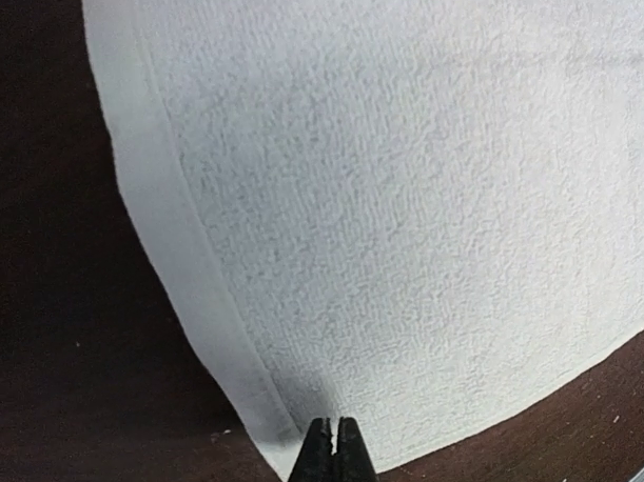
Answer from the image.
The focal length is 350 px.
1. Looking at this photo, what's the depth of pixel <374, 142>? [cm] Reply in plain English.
That's 8.4cm.
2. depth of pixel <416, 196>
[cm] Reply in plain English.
Close to 8.9cm.
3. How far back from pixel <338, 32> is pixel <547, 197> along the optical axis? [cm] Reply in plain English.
It's 2.1cm deeper.
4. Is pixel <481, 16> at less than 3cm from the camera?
no
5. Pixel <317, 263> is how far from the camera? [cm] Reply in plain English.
Looks like 8.7cm.
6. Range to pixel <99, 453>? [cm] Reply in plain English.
9.1cm or so.
